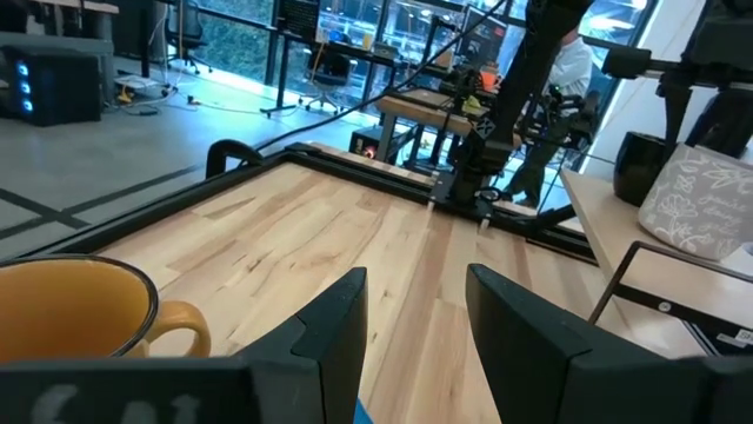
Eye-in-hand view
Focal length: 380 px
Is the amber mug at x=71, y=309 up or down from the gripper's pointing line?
down
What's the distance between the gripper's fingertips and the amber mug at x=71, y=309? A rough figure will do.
26 cm
